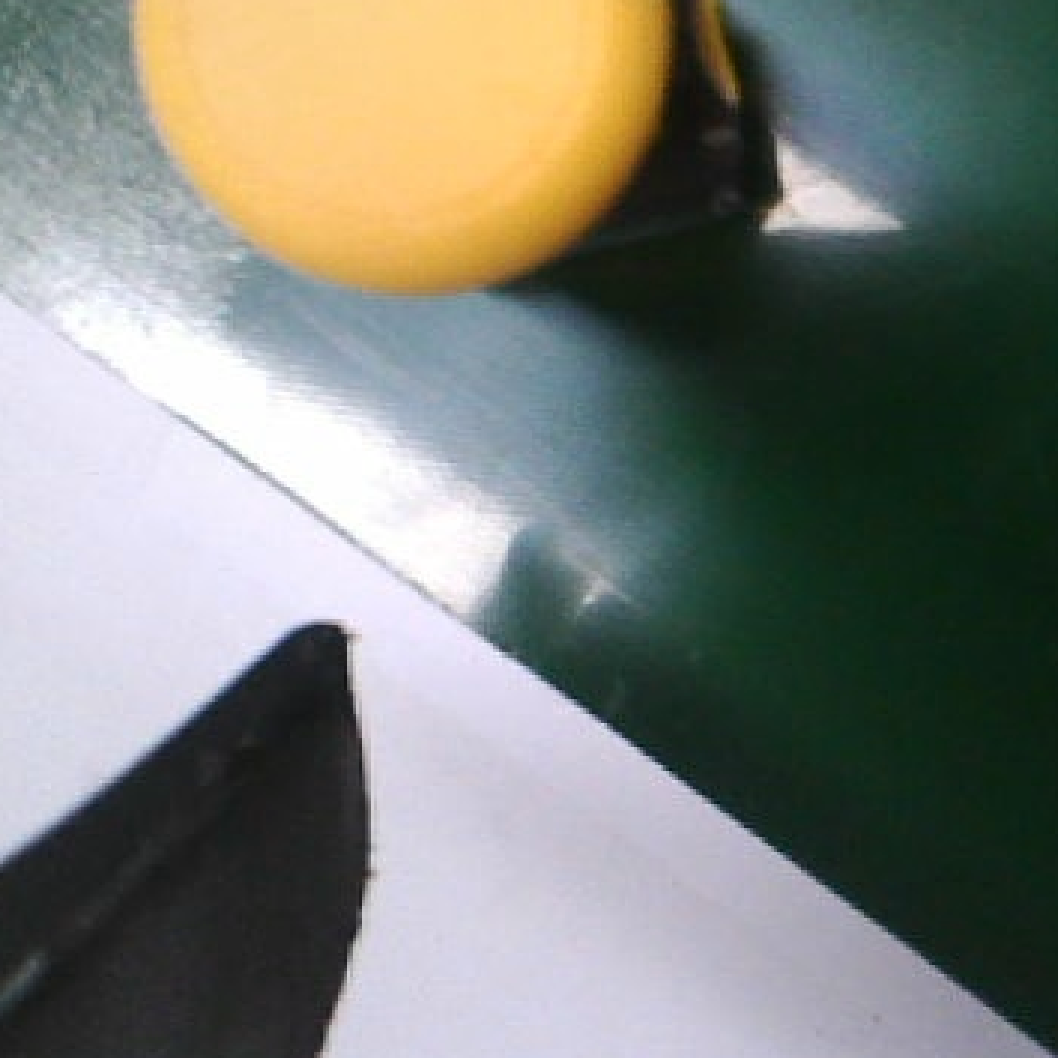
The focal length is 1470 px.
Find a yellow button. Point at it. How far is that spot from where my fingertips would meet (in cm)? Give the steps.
Where the fingertips would meet: pixel (772, 725), depth ≈ 11.7 cm
Yellow button: pixel (401, 4), depth ≈ 9.4 cm
Ahead = object depth - fingertip depth = 9.4 - 11.7 = -2.3 cm
Right of the fingertips ≈ -2.4 cm
Down from the fingertips ≈ -5.2 cm
Straight-line distance = √(ahead² + right² + down²) = √((-2.3)² + (-2.4)² + (-5.2)²) = 6.2 cm
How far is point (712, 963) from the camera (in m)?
0.251
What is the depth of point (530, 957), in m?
0.253
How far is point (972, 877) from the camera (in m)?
0.176
